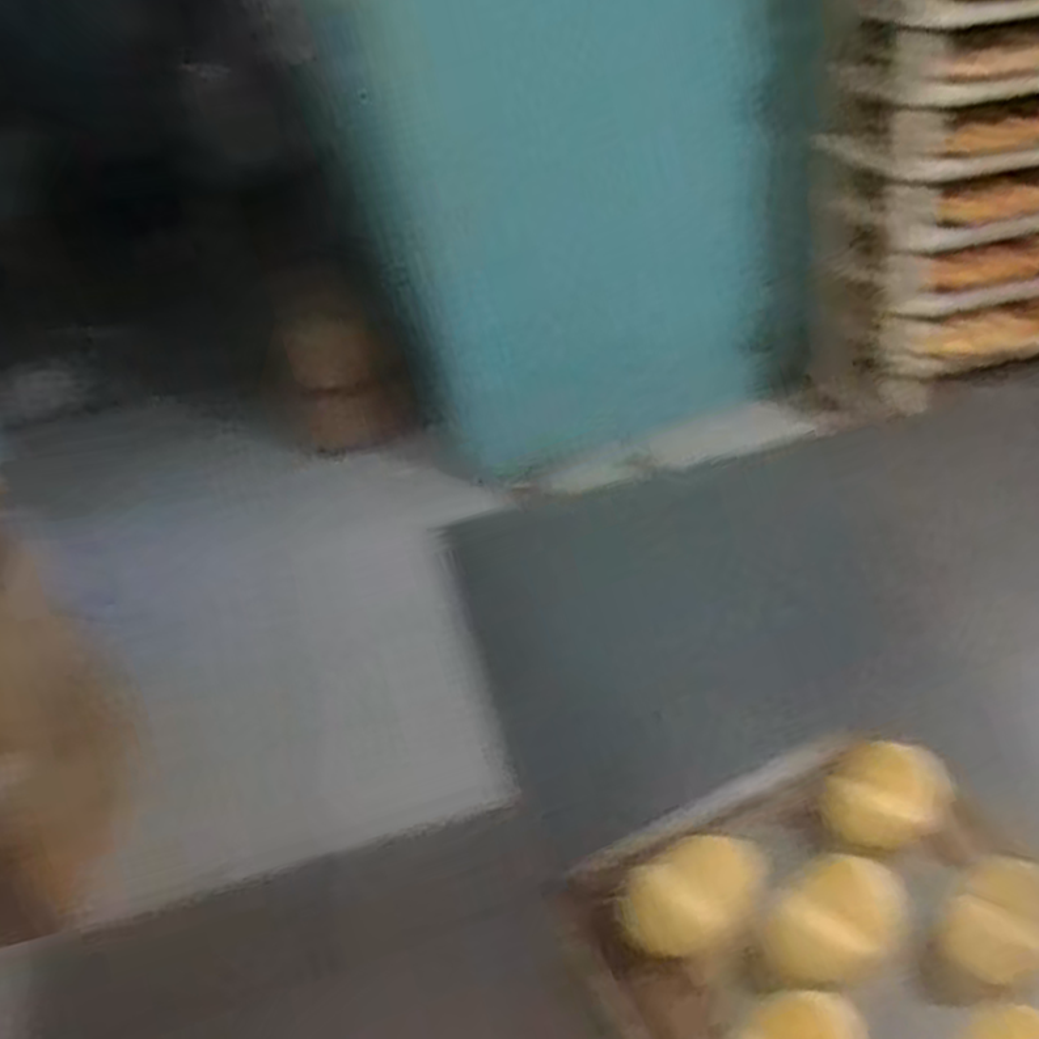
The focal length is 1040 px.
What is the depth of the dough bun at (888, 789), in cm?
79.8
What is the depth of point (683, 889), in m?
0.718
